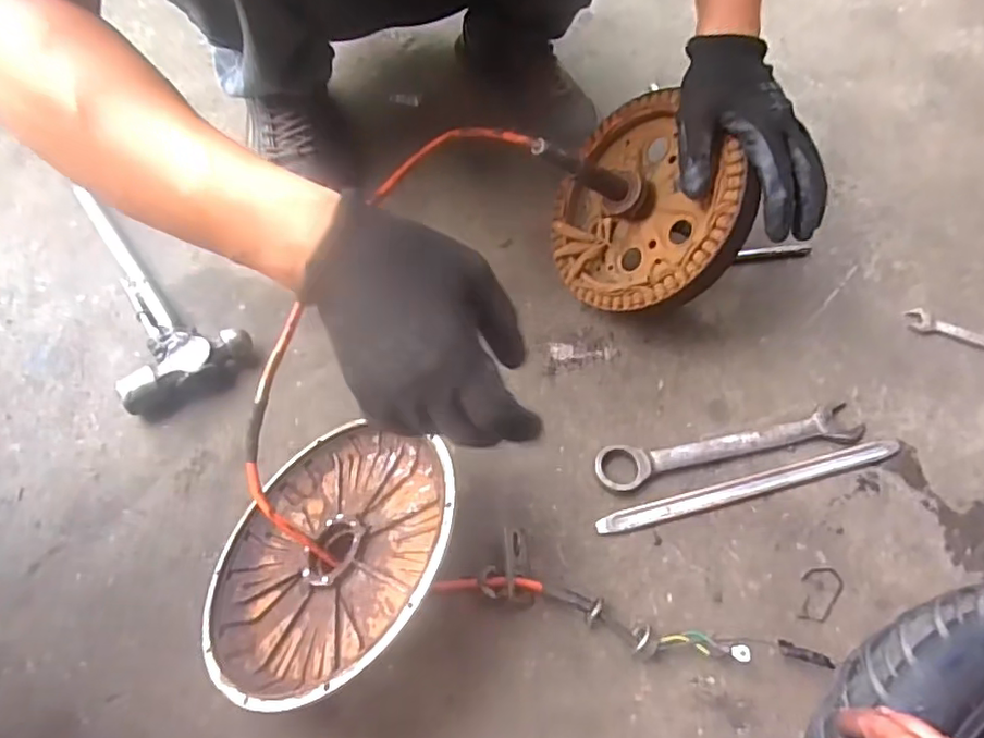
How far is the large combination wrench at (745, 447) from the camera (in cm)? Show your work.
Opposite edges: (594, 474), (864, 424)
Actual size parallel to the image plane ≈ 24.8 cm
Apparent size = √((864 - 594)² + (474 - 424)²) = 275 px
Focal length ≈ 650 px
Depth = focal length · actual size / apparent size = 650 · 24.8 / 275 = 58.6 cm
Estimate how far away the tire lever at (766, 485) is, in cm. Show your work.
Opposite edges: (596, 528), (901, 444)
Actual size parallel to the image plane ≈ 28.1 cm
Apparent size = √((901 - 596)² + (528 - 444)²) = 316 px
Depth = focal length · actual size / apparent size = 650 · 28.1 / 316 = 57.8 cm
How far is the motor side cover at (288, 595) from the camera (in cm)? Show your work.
Opposite edges: (436, 439), (239, 707)
Actual size parallel to the image plane ≈ 24.8 cm
Apparent size = √((436 - 239)² + (707 - 439)²) = 333 px
Depth = focal length · actual size / apparent size = 650 · 24.8 / 333 = 48.4 cm
